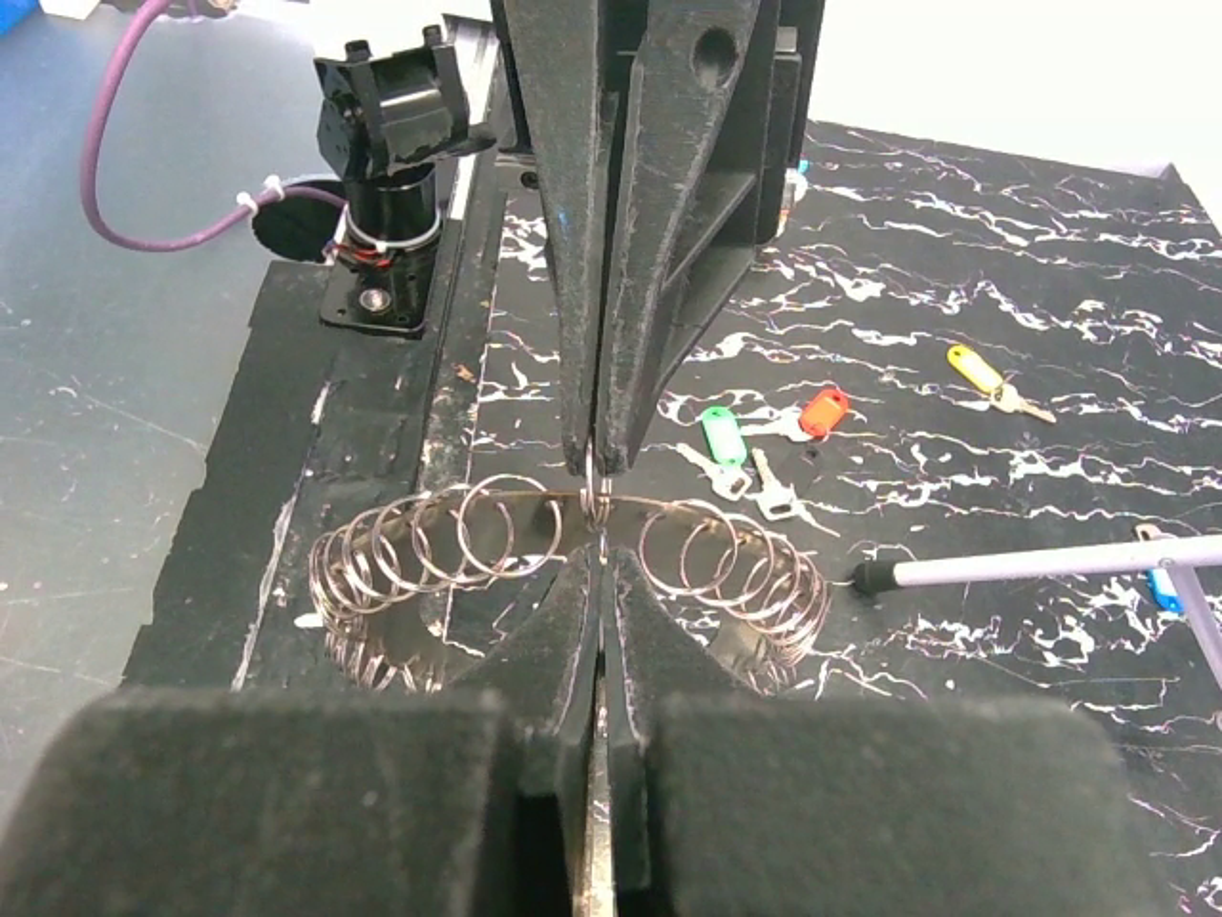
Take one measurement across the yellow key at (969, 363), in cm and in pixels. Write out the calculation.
True span ≈ 4.8 cm
Opposite edges: (952, 346), (996, 390)
Span in pixels = √((996 − 952)² + (390 − 346)²) = 62 px
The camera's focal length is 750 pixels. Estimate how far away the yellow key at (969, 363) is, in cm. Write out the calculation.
Distance = focal length × true span / span in pixels = 750 × 4.8 / 62 = 58.1 cm
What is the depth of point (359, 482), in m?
0.44
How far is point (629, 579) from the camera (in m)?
0.12
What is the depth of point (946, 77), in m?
0.74
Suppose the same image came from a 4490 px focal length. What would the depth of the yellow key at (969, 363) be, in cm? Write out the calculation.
Distance = focal length × true span / span in pixels = 4490 × 4.8 / 62 = 347.6 cm
